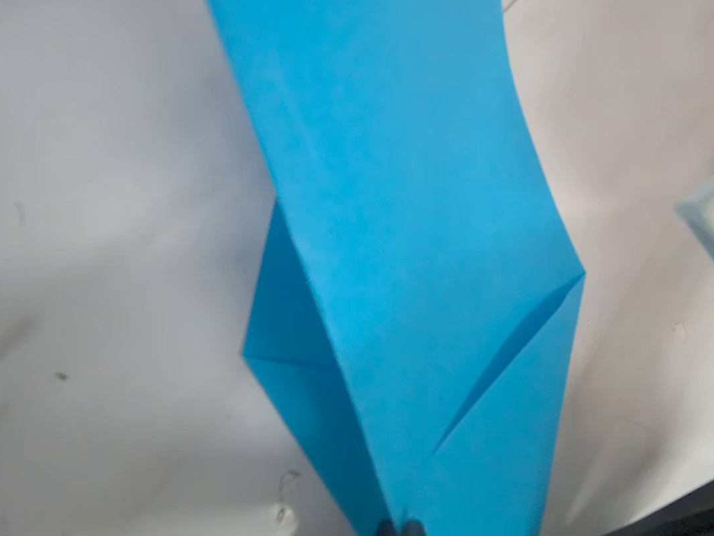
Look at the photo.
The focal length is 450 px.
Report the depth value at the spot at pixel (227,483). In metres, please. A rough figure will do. roughly 0.09 metres
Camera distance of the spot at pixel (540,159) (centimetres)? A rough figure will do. roughly 13 centimetres
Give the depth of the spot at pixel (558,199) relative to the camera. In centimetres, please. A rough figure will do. roughly 13 centimetres
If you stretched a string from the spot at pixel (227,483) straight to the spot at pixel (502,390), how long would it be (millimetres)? roughly 72 millimetres
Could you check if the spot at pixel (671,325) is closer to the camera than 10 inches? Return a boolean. true
